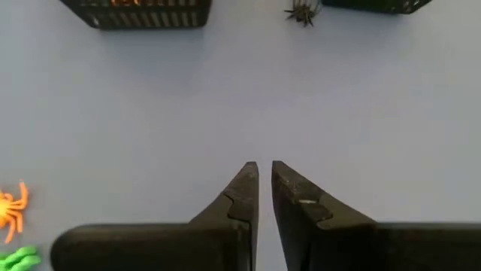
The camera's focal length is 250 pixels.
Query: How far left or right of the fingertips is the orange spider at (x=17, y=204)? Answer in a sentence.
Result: I'd say 14.1 cm to the left.
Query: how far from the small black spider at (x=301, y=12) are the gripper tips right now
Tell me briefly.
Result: approx 16.7 cm
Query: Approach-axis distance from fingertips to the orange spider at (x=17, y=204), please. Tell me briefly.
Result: Estimated 2.2 cm.
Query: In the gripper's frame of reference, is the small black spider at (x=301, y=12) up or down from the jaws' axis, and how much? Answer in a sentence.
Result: Go 8.0 cm up.
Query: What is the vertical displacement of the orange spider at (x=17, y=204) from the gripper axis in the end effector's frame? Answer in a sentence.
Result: You need 3.3 cm down.
